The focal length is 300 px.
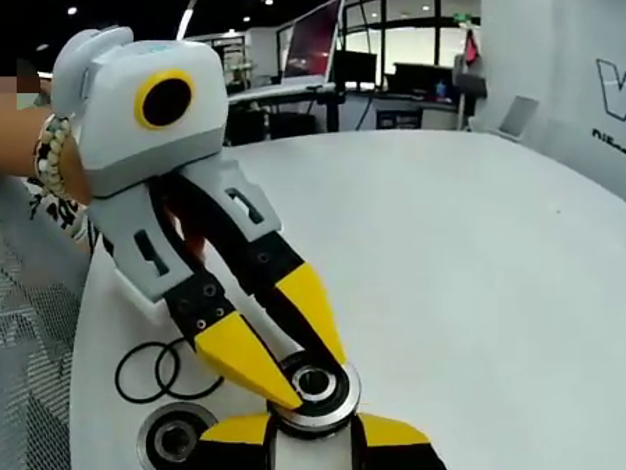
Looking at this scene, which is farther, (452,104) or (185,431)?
(452,104)

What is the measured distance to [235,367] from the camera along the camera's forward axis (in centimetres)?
10.0

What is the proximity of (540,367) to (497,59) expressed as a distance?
94.05 inches

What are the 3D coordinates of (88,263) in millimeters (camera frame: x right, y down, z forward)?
(-232, 22, 239)

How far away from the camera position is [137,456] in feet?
0.302

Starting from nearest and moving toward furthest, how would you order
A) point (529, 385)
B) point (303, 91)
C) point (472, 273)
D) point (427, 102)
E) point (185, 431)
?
point (185, 431) < point (529, 385) < point (472, 273) < point (303, 91) < point (427, 102)

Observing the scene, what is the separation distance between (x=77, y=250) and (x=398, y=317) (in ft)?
1.014

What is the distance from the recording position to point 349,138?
2.023ft

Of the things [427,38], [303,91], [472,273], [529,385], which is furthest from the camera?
[427,38]

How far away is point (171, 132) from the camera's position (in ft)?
0.363

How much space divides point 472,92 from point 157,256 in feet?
8.046

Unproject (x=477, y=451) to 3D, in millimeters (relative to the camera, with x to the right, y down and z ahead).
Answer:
(80, 100, 95)

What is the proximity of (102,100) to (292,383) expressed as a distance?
0.140 m

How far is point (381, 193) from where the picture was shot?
34.7cm

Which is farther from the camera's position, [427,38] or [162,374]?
[427,38]

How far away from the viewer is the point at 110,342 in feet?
0.501

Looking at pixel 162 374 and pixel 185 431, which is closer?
pixel 185 431

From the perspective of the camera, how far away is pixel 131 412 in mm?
113

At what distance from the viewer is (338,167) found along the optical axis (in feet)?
1.412

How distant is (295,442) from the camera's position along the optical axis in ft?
0.355

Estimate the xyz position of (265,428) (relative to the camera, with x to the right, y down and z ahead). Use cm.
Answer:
(-1.7, 6.6, 8.4)

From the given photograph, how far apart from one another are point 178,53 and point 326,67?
582mm

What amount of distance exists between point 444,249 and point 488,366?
0.124 metres
